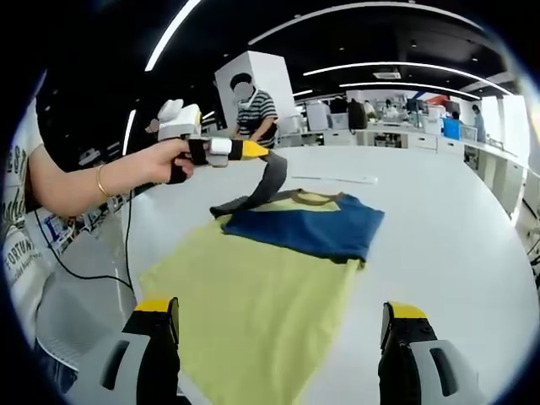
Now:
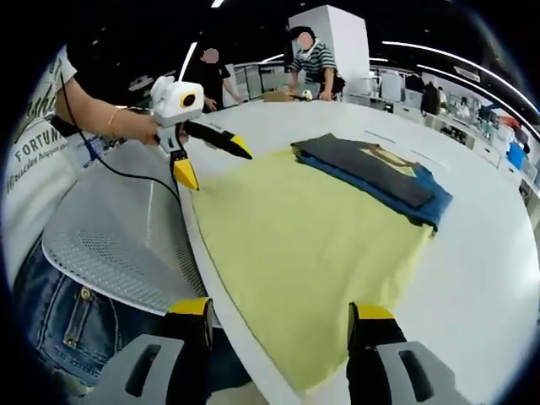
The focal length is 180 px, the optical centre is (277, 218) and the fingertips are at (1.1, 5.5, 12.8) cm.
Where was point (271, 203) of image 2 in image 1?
[199, 283]
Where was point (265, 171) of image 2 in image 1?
[193, 251]
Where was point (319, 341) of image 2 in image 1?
[260, 397]
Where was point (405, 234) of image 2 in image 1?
[329, 278]
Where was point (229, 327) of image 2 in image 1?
[187, 392]
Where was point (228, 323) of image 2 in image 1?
[185, 389]
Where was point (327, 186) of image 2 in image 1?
[249, 252]
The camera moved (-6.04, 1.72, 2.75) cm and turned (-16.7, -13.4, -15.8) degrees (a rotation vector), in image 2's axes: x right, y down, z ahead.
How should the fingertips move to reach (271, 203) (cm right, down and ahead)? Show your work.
Match in image 1: (199, 283)
Lens distortion: too large to triangulate
Depth by eye ≈ 25.8 cm
Right of the camera = (x - centre x) * depth / focal length = (271 - 277) * 25.8 / 180 = -0.9 cm
Down from the camera = (y - centre y) * depth / focal length = (203 - 218) * 25.8 / 180 = -2.1 cm
Offset = (right, down, depth) - fingertips = (-0.9, -2.1, 25.8) - (1.1, 5.5, 12.8) = (-2.0, -7.6, 13.0) cm
Between the fingers? no
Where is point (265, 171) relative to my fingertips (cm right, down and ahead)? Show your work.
Match in image 1: (193, 251)
Lens distortion: too large to triangulate
Depth by eye ≈ 33.3 cm
Right of the camera ≈ -2.2 cm
Down from the camera ≈ -8.9 cm
Offset = (right, down, depth) - fingertips = (-2.2, -8.9, 33.3) - (1.1, 5.5, 12.8) = (-3.3, -14.4, 20.5) cm
Between the fingers? no
